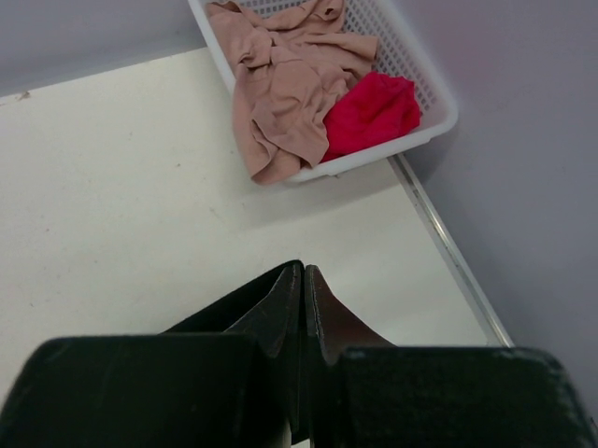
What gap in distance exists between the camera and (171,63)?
55.7 centimetres

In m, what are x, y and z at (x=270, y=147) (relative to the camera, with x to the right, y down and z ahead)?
(-0.038, -0.086, 0.384)

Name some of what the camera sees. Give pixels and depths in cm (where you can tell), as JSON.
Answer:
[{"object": "red t-shirt", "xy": [374, 107], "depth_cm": 45.2}, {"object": "white lattice basket", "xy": [420, 131]}, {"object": "dusty pink t-shirt", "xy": [281, 83], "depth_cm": 47.1}]

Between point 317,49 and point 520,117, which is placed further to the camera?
point 317,49

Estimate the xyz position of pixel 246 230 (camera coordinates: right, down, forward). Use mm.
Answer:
(-79, 0, 484)

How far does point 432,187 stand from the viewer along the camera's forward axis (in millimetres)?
567

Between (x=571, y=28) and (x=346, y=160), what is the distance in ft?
0.775

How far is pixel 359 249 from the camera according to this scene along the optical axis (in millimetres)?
495

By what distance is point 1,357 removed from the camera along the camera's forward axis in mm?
400

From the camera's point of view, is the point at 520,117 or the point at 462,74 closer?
the point at 520,117

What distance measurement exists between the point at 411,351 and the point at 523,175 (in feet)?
1.508

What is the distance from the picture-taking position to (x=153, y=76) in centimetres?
54.6

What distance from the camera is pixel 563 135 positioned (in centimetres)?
36.2

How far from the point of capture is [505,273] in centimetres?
49.2

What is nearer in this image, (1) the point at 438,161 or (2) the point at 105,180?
(2) the point at 105,180

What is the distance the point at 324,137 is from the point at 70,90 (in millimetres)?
383

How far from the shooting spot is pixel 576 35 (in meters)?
0.324

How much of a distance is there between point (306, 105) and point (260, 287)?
229mm
